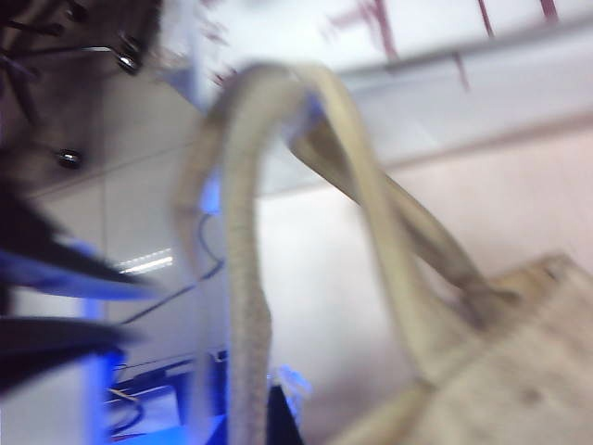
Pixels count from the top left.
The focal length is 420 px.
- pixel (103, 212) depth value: 132.4 centimetres
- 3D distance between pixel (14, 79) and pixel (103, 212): 50.7 centimetres
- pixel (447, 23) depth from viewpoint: 25.7 centimetres
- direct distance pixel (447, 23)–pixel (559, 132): 9.2 centimetres
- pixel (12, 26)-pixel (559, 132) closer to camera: pixel (559, 132)
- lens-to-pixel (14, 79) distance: 132.6 centimetres
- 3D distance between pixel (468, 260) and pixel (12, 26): 139.6 centimetres
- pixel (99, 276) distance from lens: 14.6 centimetres
